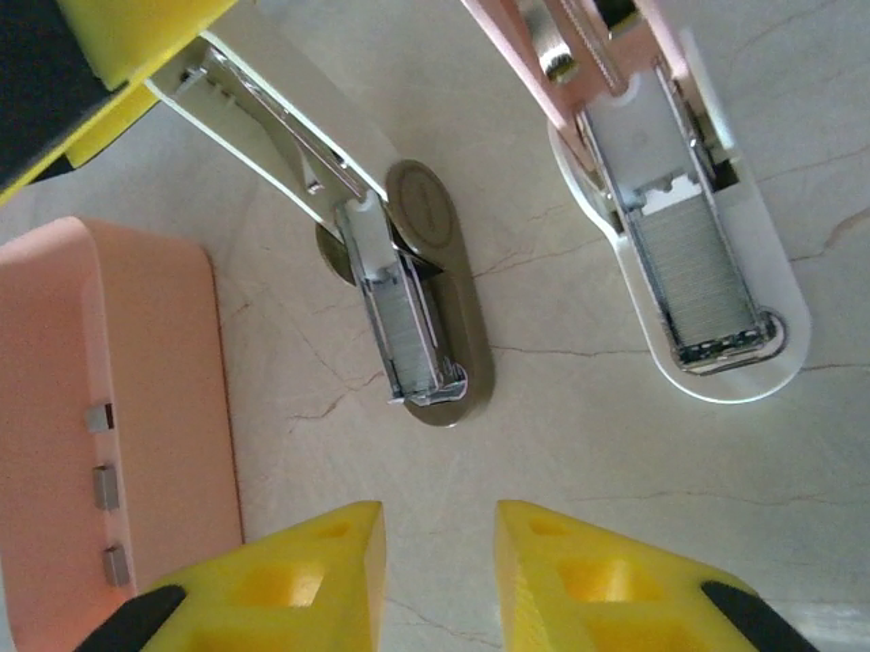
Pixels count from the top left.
Relative to the gripper's current aim, how far over and up or down is the stapler at pixel (654, 169), in meters?
Answer:
right: 0.038, up: 0.056
i need the depth for the stapler at pixel (654, 169)
Answer in meters. Just the number.
Answer:
0.094
